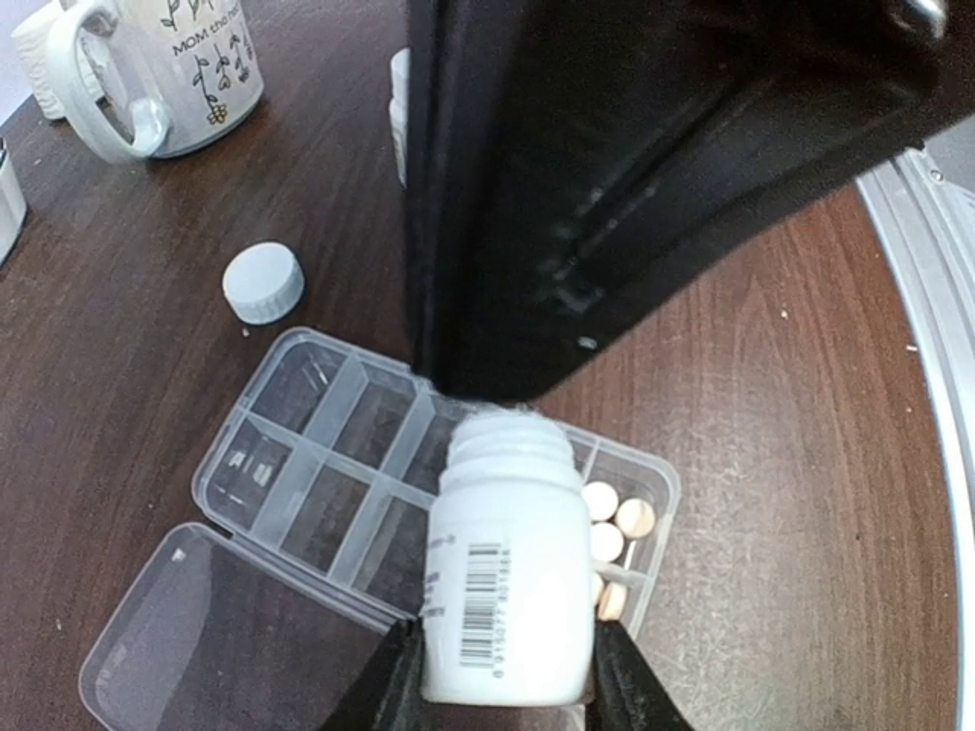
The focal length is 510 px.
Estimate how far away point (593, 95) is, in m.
0.029
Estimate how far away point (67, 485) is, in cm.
14.2
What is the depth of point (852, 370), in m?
0.167
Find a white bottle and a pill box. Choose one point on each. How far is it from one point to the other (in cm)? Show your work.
White bottle: at (509, 564), depth: about 8.1 cm
Pill box: at (255, 616), depth: about 12.6 cm
Difference in the image plane: about 8.2 cm
Depth difference = 12.6 - 8.1 = 4.5 cm
Straight-line distance = sqrt(difference in the image plane^2 + depth difference^2) = sqrt(8.2^2 + 4.5^2) = 9.4 cm
